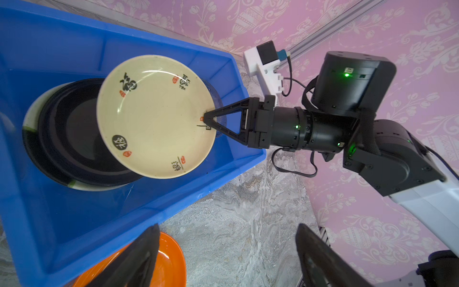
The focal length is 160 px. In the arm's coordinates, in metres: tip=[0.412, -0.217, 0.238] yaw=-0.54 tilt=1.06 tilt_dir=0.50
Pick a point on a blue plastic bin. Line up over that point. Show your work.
Blue plastic bin: at (66, 227)
Spot straight below the gripper: (128, 220)
Error right in the picture ≈ -0.068 m
Error up in the picture ≈ -0.006 m
Picture right, in the arm's axes = (cos(yaw), sin(yaw)) = (cos(-0.54), sin(-0.54)) = (0.858, -0.514)
Picture up, in the arm's axes = (-sin(yaw), cos(yaw)) = (0.514, 0.858)
Move = error right * picture right + error up * picture up = -0.068 * (0.858, -0.514) + (-0.006) * (0.514, 0.858) = (-0.061, 0.030) m
Target = tip + move = (0.412, -0.217) + (-0.061, 0.030) = (0.351, -0.187) m
Distance to move = sqrt((-0.061)^2 + 0.030^2) = 0.068 m
Already lined up (within 0.02 m)? 0.068 >= 0.02, so no
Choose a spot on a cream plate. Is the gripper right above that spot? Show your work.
Cream plate: at (155, 101)
Spot straight below the gripper: (128, 220)
Error right in the picture ≈ -0.018 m (as if seen from straight overhead; perspective puts the point's pixel right of the landing spot)
Error up in the picture ≈ 0.142 m
Picture right, in the arm's axes = (cos(yaw), sin(yaw)) = (cos(-0.54), sin(-0.54)) = (0.858, -0.514)
Picture up, in the arm's axes = (-sin(yaw), cos(yaw)) = (0.514, 0.858)
Move = error right * picture right + error up * picture up = -0.018 * (0.858, -0.514) + 0.142 * (0.514, 0.858) = (0.058, 0.131) m
Target = tip + move = (0.412, -0.217) + (0.058, 0.131) = (0.470, -0.086) m
Distance to move = sqrt(0.058^2 + 0.131^2) = 0.143 m
Lined up (within 0.02 m)? 0.143 >= 0.02, so no
